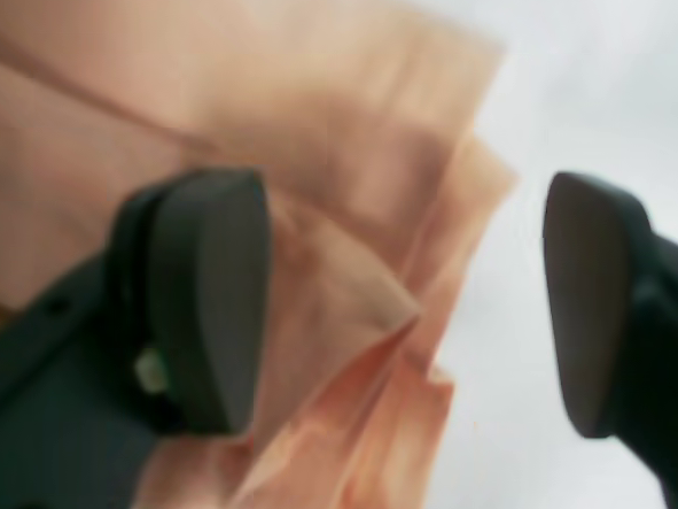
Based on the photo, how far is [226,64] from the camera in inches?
6.80

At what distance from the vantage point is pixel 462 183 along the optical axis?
17.7 cm

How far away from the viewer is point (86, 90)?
0.173 metres

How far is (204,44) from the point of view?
17.2cm

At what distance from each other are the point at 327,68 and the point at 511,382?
0.354ft

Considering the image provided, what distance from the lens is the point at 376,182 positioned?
176 mm

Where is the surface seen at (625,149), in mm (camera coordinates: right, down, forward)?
(84, -31, 176)

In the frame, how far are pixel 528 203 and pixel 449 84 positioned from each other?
0.041 metres

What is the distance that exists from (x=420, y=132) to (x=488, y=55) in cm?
2.9

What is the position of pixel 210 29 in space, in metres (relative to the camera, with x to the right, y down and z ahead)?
(-0.034, -0.060, 0.171)

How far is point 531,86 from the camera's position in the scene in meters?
0.173

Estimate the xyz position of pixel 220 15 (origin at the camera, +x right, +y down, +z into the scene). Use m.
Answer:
(-0.031, -0.064, 0.171)

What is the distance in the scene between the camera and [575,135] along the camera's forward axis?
0.575ft

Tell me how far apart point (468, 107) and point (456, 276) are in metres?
0.048

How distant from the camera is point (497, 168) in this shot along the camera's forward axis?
17.7cm

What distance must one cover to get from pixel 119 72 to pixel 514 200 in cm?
11.4

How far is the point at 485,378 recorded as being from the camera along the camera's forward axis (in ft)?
0.624

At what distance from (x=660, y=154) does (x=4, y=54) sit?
0.182 m
